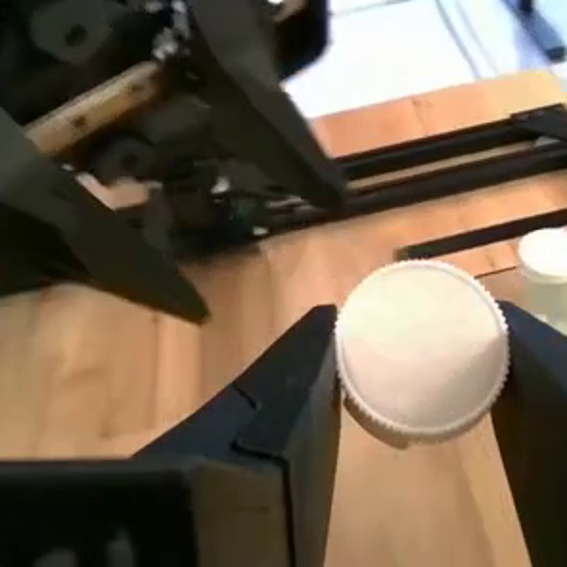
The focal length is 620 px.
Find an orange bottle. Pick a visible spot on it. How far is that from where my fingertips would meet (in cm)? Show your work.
Where the fingertips would meet: at (419, 328), depth ≈ 10.9 cm
Orange bottle: at (420, 349), depth ≈ 9.1 cm
Forward = object depth − fingertip depth = 9.1 − 10.9 = -1.8 cm
Right of the fingertips ≈ -0.1 cm
Down from the fingertips ≈ 0.0 cm
Distance = √(forward² + right² + down²) = √((-1.8)² + (-0.1)² + 0.0²) = 1.8 cm
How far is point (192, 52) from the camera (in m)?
0.186
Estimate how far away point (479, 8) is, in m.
2.737
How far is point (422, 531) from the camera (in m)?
0.388
